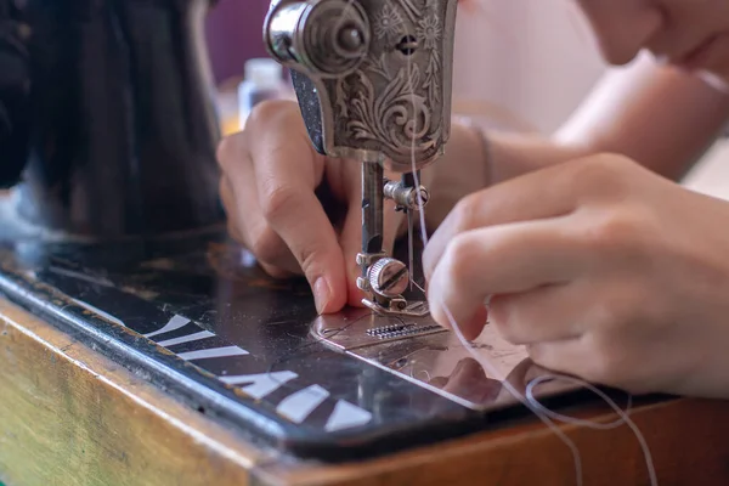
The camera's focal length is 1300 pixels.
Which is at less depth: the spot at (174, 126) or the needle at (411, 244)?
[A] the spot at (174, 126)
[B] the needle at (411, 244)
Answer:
B
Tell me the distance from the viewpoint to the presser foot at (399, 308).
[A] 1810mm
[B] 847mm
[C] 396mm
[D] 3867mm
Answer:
C
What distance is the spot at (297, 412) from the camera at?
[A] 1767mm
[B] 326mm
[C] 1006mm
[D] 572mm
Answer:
B
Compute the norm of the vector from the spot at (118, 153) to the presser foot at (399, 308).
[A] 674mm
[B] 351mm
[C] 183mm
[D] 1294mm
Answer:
C
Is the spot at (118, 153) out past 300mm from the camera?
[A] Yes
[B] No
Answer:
A
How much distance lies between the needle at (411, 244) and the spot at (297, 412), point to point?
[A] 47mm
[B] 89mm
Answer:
B
